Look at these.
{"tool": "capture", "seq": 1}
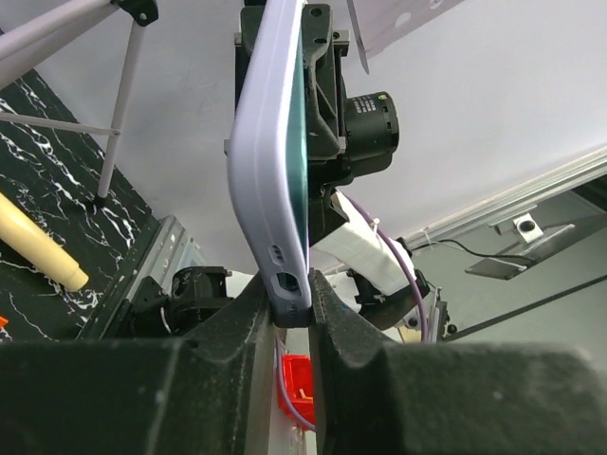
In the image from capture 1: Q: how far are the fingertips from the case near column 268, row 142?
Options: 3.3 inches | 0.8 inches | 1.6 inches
3.3 inches
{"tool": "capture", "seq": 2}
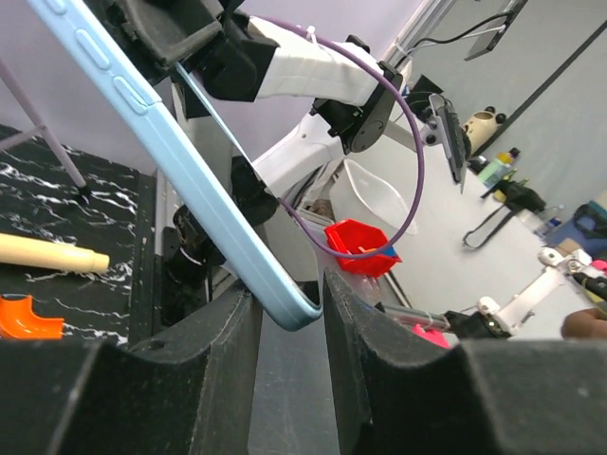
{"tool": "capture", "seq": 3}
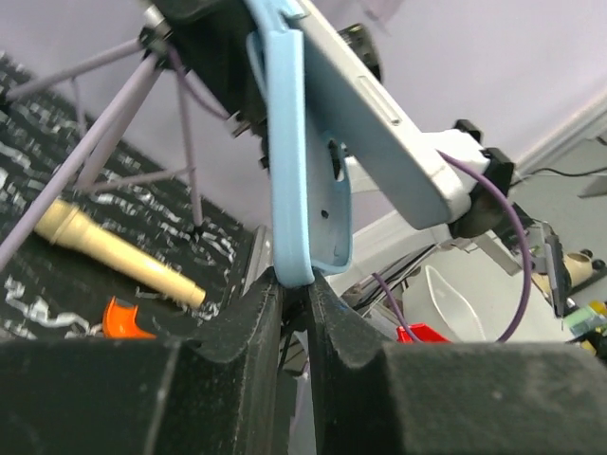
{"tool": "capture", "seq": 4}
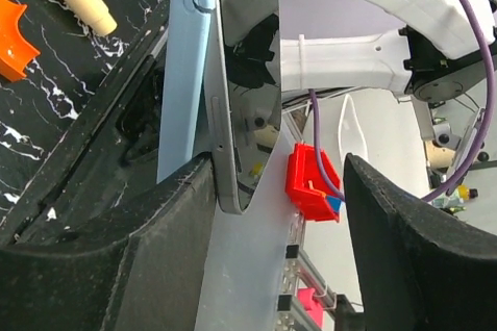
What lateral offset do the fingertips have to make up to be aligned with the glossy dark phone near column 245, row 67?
Left by 0.5 inches.
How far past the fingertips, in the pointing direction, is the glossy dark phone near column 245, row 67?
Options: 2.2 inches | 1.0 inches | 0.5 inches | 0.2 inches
1.0 inches
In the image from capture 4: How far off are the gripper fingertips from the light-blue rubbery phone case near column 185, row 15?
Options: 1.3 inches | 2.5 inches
2.5 inches
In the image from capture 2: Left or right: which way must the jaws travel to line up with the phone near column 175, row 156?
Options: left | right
left
